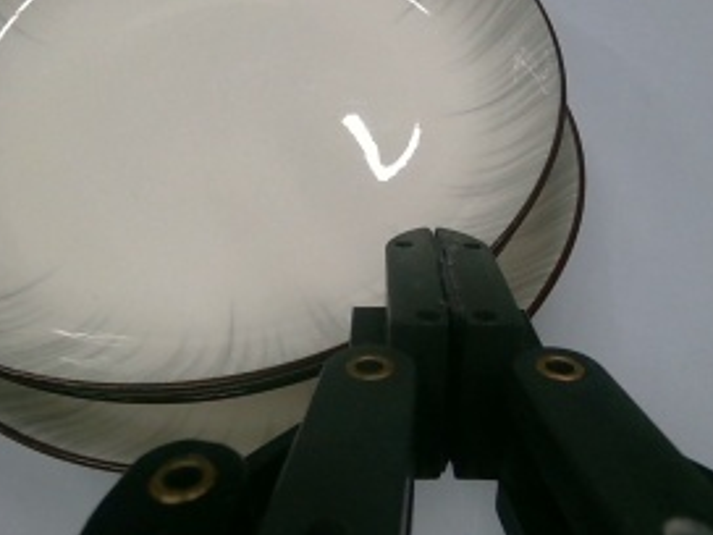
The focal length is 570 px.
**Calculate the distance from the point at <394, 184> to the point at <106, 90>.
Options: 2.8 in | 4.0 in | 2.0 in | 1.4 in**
4.0 in

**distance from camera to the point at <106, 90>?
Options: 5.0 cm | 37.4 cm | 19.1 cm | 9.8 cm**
19.1 cm

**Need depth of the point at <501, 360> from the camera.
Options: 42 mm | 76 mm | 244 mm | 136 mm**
76 mm

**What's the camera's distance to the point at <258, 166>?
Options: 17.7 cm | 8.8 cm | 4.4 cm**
17.7 cm

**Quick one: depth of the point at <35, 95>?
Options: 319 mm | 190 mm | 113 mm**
190 mm

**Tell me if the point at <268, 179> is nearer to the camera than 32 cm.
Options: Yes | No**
Yes

